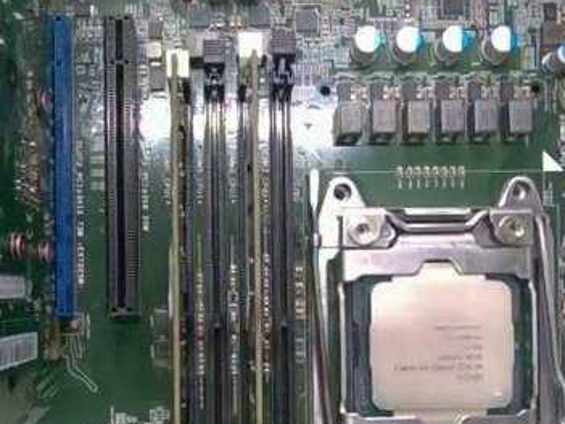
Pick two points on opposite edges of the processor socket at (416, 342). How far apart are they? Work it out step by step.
True size ≈ 7.5 cm
Edges: (313, 342), (559, 342)
Apparent size = 559 - 313 = 246 px
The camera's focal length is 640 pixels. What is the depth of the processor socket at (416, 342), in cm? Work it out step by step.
Depth = focal length · true size / apparent size = 640 · 7.5 / 246 = 19.5 cm
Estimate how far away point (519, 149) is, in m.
0.20
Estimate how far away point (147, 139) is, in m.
0.20
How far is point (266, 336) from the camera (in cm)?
19.7
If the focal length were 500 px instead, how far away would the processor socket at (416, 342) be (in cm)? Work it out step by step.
Depth = focal length · true size / apparent size = 500 · 7.5 / 246 = 15.2 cm
